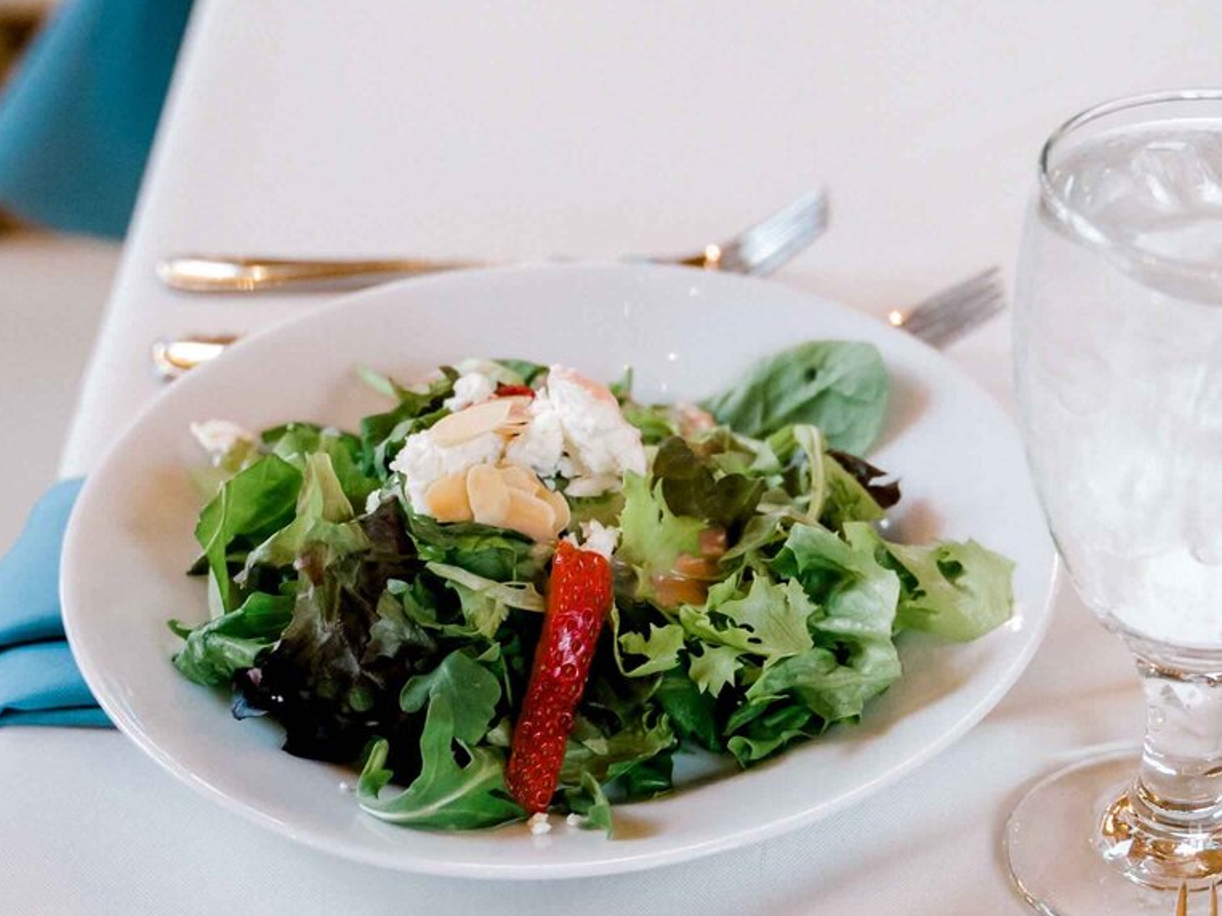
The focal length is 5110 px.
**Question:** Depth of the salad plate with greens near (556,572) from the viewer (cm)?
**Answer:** The z-distance from the camera to the salad plate with greens near (556,572) is 96.3 cm.

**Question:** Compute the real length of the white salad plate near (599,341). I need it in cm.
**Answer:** Based on the photo, the length of the white salad plate near (599,341) is estimated at 19.7 cm.

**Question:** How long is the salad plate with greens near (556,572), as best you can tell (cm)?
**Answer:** The physical length of the salad plate with greens near (556,572) comes to roughly 19.0 cm.

